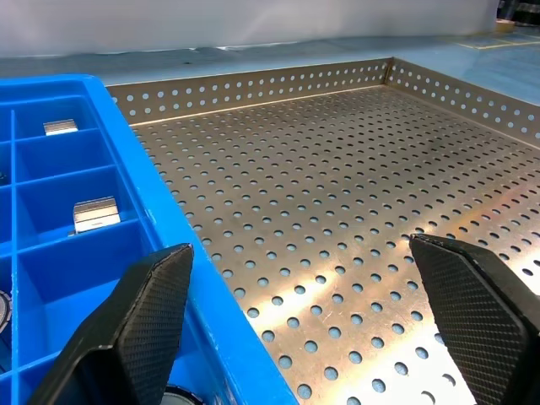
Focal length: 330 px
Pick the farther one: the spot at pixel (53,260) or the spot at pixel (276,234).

spot at pixel (276,234)

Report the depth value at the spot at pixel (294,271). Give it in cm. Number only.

20.6

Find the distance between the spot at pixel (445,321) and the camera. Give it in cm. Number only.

8.7

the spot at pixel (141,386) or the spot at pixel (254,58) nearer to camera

spot at pixel (141,386)

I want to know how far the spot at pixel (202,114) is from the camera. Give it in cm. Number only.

37.2

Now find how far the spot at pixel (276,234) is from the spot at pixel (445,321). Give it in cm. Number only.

15.2

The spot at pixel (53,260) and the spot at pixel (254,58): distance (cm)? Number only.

48.0

